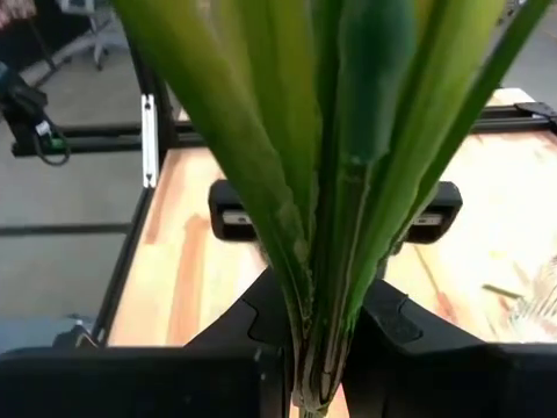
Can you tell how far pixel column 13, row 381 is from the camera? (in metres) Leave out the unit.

0.036

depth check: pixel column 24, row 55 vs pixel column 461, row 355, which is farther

pixel column 24, row 55

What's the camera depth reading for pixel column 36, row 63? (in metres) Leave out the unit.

3.126

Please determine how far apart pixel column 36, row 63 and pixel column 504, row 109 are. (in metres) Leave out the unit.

3.561

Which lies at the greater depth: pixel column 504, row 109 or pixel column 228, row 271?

pixel column 504, row 109

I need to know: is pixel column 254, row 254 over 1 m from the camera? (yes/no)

no

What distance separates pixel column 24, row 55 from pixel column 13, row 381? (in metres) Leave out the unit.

3.797

